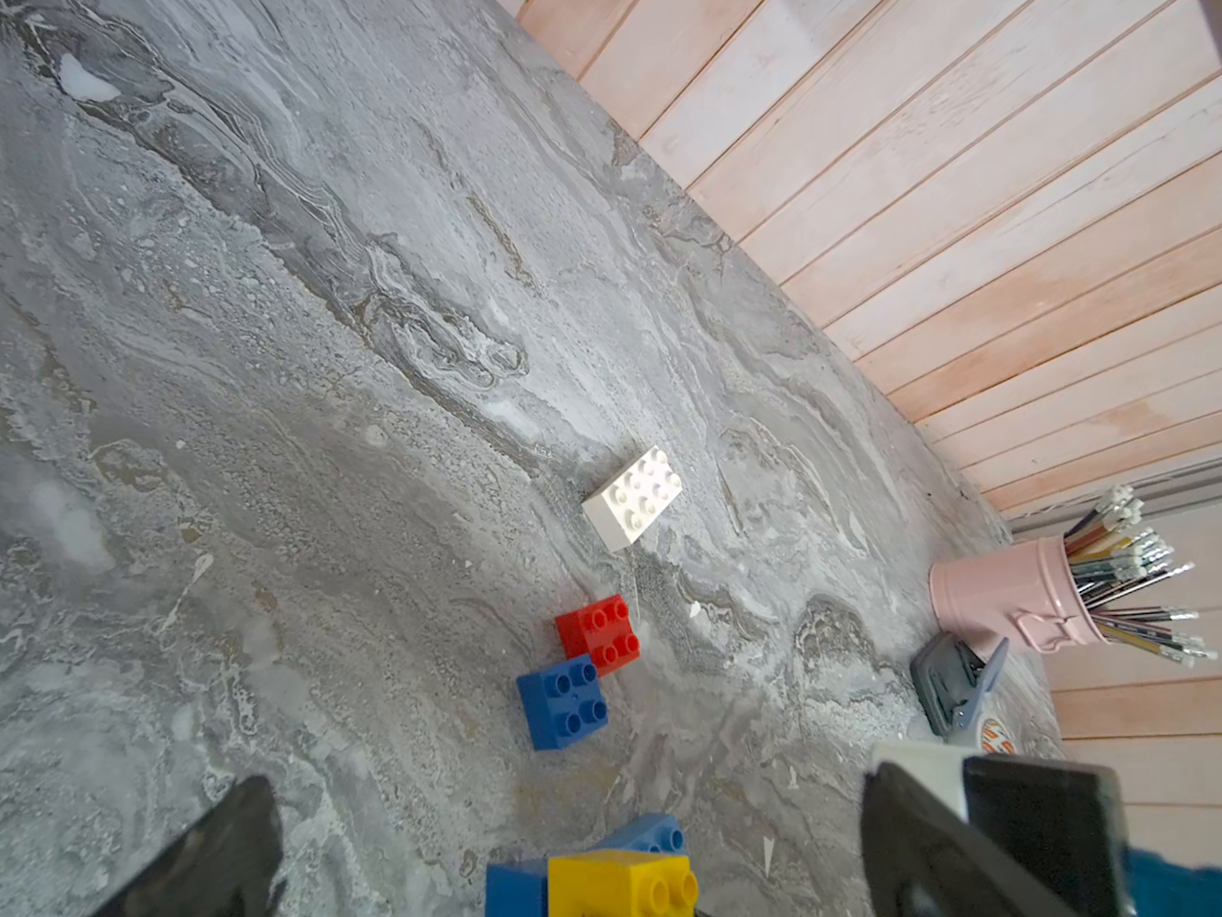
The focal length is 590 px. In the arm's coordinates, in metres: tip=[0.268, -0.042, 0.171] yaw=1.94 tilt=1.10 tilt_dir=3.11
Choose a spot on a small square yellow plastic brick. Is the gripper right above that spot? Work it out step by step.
Small square yellow plastic brick: at (629, 891)
Going straight down, the gripper lands at: (295, 798)
Error right in the image ≈ 0.077 m
Error up in the image ≈ -0.023 m
Image right, in the arm's axes = (cos(yaw), sin(yaw)) = (cos(1.94), sin(1.94)) = (-0.361, 0.933)
Image up, in the arm's axes = (-sin(yaw), cos(yaw)) = (-0.933, -0.361)
Move = error right * image right + error up * image up = 0.077 * (-0.361, 0.933) + (-0.023) * (-0.933, -0.361) = (-0.006, 0.080) m
Target = tip + move = (0.268, -0.042) + (-0.006, 0.080) = (0.262, 0.038) m
Length of the move = sqrt((-0.006)^2 + 0.080^2) = 0.080 m
Lined up (within 0.02 m)? 0.080 >= 0.02, so no
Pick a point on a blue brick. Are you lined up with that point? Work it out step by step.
Blue brick: at (565, 706)
Going straight down, the gripper lands at: (295, 798)
Error right in the image ≈ 0.102 m
Error up in the image ≈ 0.033 m
Image right, in the arm's axes = (cos(yaw), sin(yaw)) = (cos(1.94), sin(1.94)) = (-0.361, 0.933)
Image up, in the arm's axes = (-sin(yaw), cos(yaw)) = (-0.933, -0.361)
Move = error right * image right + error up * image up = 0.102 * (-0.361, 0.933) + 0.033 * (-0.933, -0.361) = (-0.068, 0.083) m
Target = tip + move = (0.268, -0.042) + (-0.068, 0.083) = (0.200, 0.041) m
Length of the move = sqrt((-0.068)^2 + 0.083^2) = 0.107 m
Lined up (within 0.02 m)? 0.107 >= 0.02, so no
